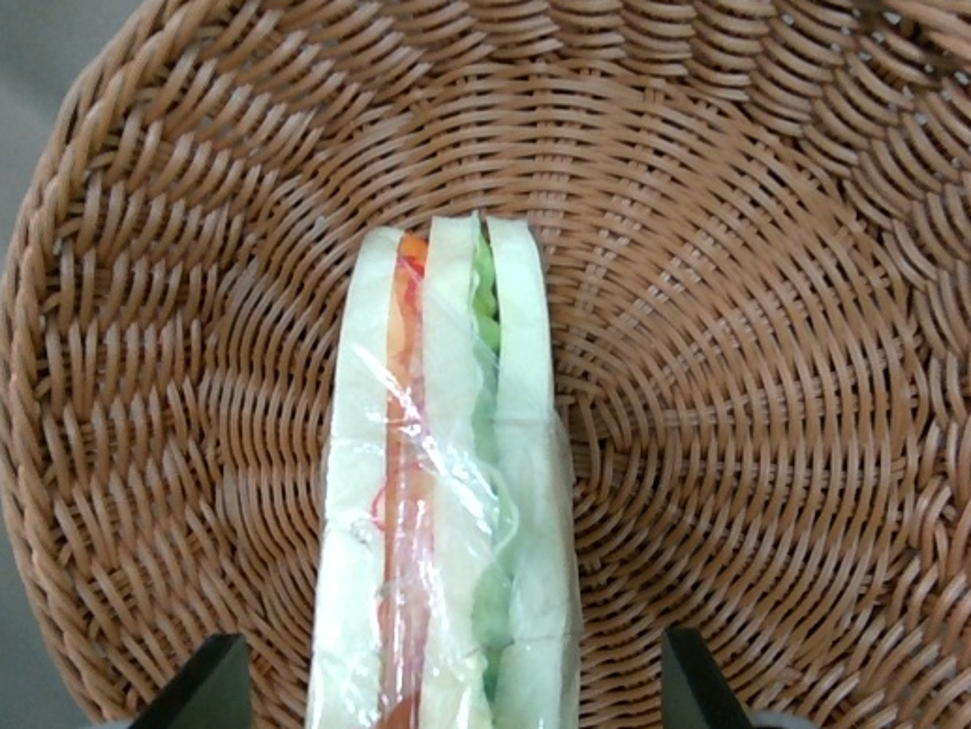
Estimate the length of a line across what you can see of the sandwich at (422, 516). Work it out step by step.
Actual span ≈ 5.3 cm
Edges: (324, 513), (572, 522)
Apparent span = √((572 - 324)² + (522 - 513)²) = 248 px
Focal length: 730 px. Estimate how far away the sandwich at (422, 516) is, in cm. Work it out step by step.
Distance = focal length · actual span / apparent span = 730 · 5.3 / 248 = 15.6 cm
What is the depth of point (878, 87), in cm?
16.7
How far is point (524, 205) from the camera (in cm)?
20.8
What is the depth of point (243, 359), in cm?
23.0
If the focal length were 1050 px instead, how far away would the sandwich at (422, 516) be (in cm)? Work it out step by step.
Distance = focal length · actual span / apparent span = 1050 · 5.3 / 248 = 22.4 cm
